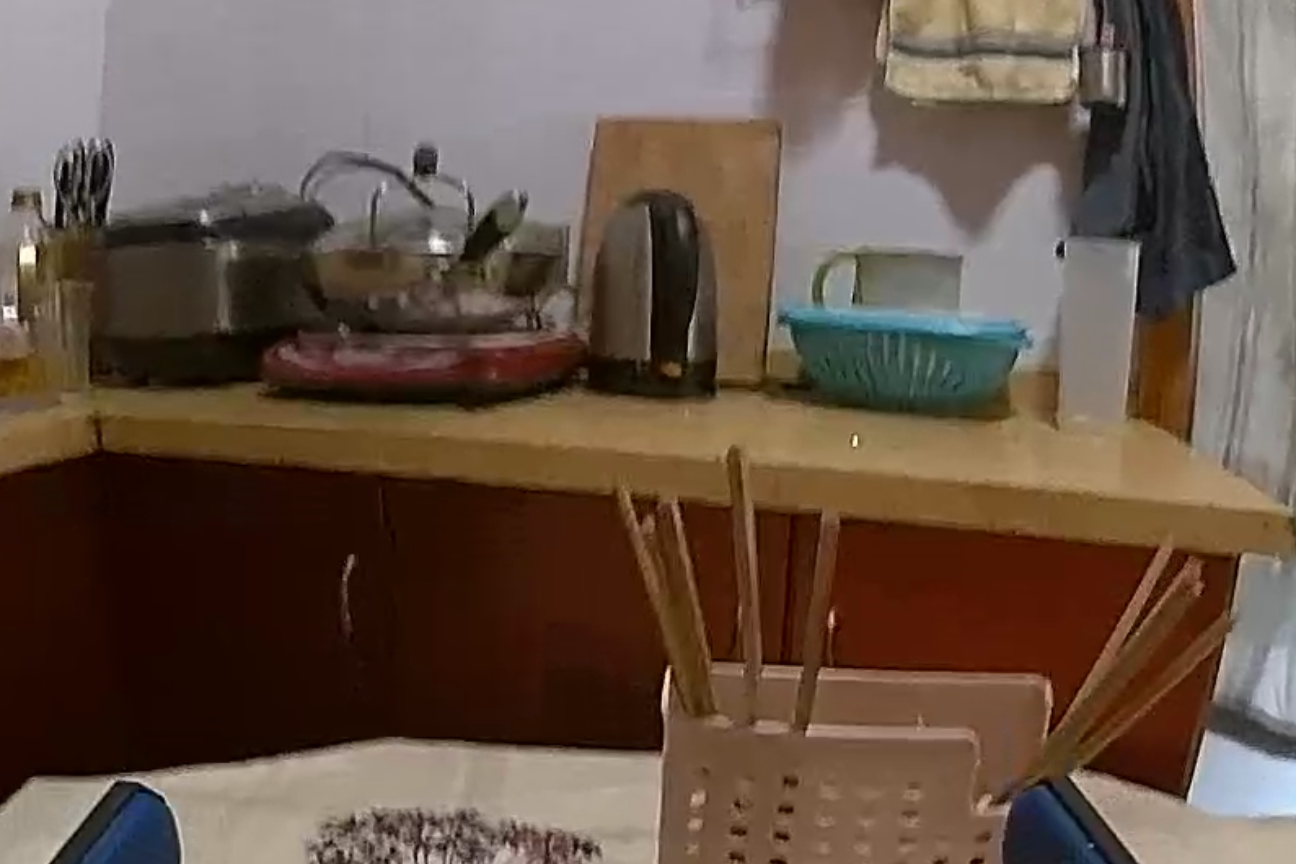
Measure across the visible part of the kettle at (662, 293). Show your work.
Actual size ~ 14.3 cm
Opposite edges: (589, 293), (716, 293)
Size in the image = 716 - 589 = 127 px
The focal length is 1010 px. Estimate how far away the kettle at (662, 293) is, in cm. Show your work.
Depth = focal length * actual size / size in the image = 1010 * 14.3 / 127 = 113.7 cm
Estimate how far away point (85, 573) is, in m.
0.989
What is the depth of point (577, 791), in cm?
65.5
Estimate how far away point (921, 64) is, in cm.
112.6
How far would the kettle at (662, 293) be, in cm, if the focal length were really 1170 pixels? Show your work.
Depth = focal length * actual size / size in the image = 1170 * 14.3 / 127 = 131.7 cm
